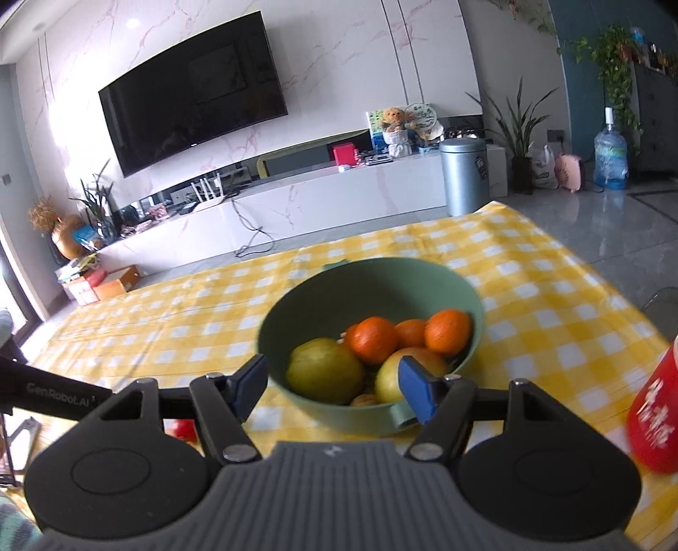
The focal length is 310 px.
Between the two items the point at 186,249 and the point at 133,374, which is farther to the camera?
the point at 186,249

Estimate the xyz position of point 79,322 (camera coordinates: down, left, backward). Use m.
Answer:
(0.094, 0.661, -0.624)

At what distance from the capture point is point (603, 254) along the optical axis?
1.007 meters

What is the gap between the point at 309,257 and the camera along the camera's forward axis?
58.9 cm

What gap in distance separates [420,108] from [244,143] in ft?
3.683

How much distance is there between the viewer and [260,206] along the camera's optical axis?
1.774 meters

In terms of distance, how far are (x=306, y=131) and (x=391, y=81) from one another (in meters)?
0.617

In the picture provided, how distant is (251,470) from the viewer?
0.050m

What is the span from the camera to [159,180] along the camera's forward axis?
1914 millimetres

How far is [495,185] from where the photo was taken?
5.490 ft

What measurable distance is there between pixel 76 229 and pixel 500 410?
2.834 metres

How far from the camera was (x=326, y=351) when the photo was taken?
0.274 m

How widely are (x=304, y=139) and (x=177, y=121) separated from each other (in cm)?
82.8

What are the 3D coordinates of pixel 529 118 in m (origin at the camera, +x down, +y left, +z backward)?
(-1.114, -1.298, -1.606)

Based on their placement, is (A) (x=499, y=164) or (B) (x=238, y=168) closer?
(A) (x=499, y=164)

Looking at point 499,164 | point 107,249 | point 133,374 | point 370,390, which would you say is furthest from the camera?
point 107,249

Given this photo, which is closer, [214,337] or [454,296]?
[454,296]

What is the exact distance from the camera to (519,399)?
7.4 centimetres

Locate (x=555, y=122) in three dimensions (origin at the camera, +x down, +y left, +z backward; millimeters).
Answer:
(-1192, -1616, -1666)

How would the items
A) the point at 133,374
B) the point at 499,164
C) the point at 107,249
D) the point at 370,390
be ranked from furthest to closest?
1. the point at 107,249
2. the point at 499,164
3. the point at 133,374
4. the point at 370,390

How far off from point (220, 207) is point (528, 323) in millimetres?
1789

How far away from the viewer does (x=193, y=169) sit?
1.888 m

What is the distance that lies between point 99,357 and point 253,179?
1723mm
